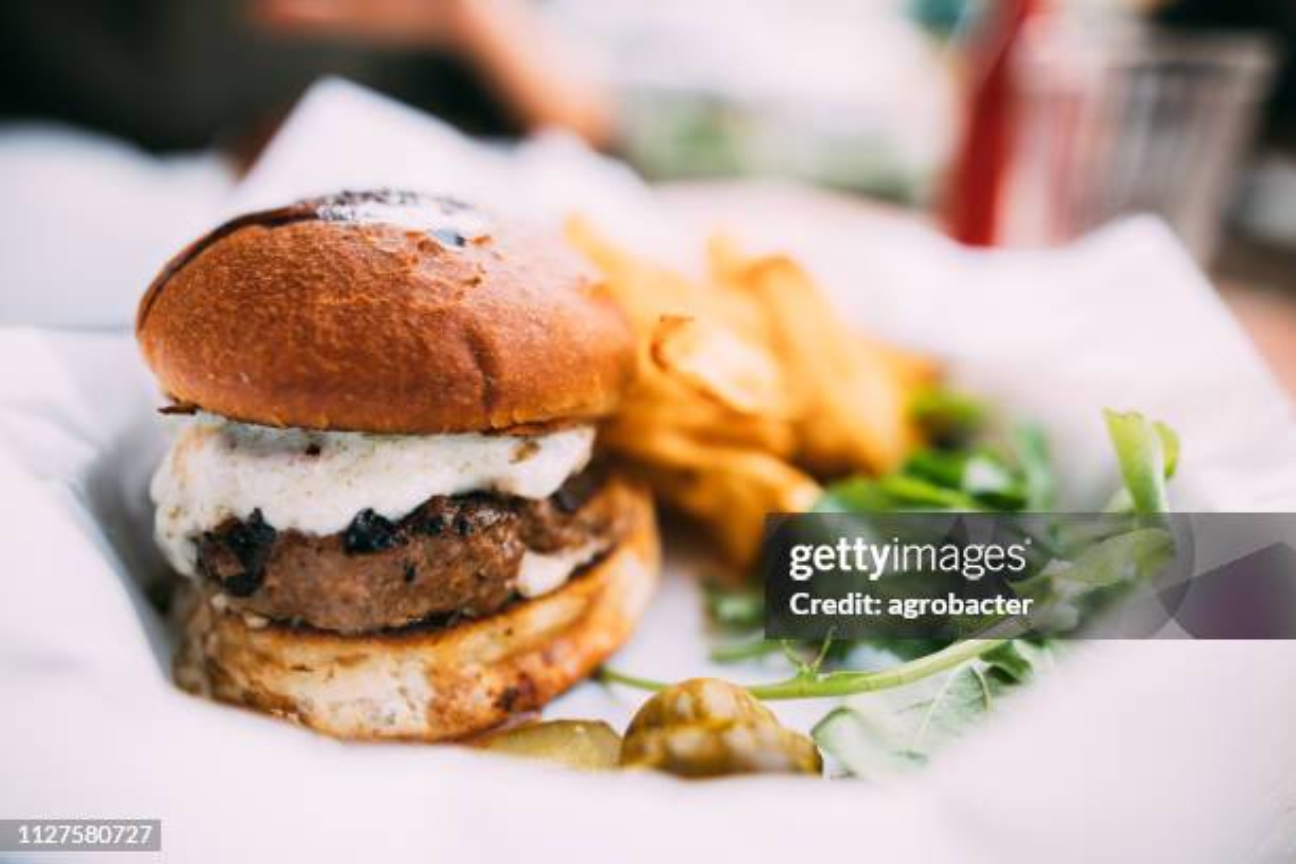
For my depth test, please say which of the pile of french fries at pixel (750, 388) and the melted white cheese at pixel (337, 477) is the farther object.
pile of french fries
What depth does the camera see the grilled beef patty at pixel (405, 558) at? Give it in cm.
26.9
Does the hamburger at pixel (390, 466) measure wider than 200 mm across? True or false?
false
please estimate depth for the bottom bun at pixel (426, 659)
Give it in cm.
27.2
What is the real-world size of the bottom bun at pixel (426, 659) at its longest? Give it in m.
0.095
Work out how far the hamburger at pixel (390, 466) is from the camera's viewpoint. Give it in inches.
10.5
